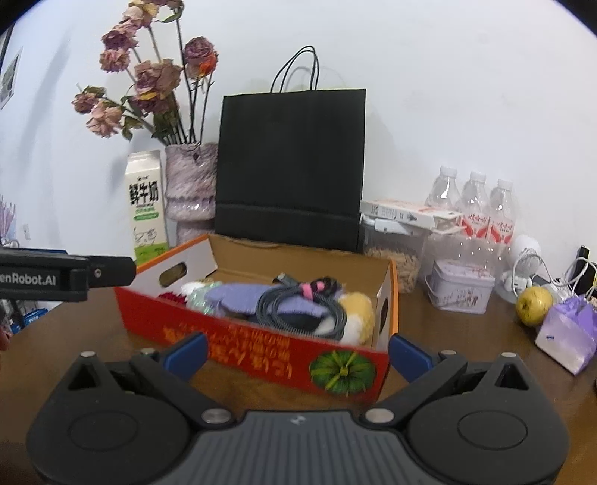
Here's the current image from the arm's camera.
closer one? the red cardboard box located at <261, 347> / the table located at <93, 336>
red cardboard box
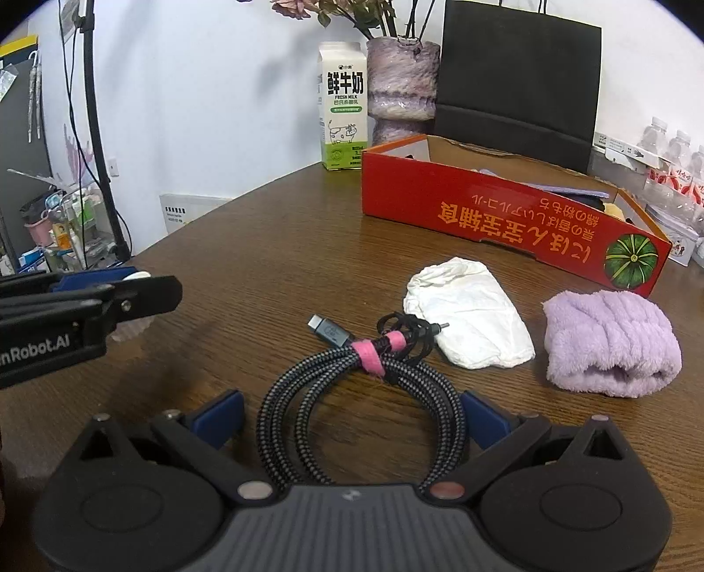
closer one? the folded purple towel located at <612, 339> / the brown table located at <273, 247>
folded purple towel
